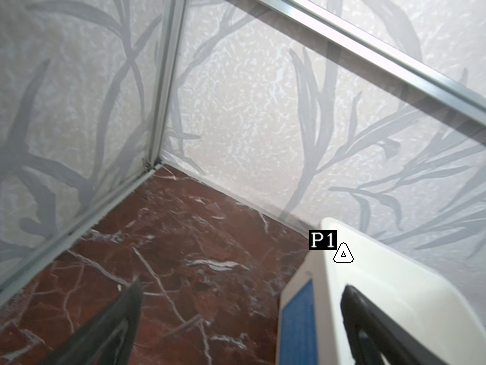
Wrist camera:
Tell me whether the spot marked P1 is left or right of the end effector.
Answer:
right
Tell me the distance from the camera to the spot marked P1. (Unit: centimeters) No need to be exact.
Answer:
approx. 33 cm
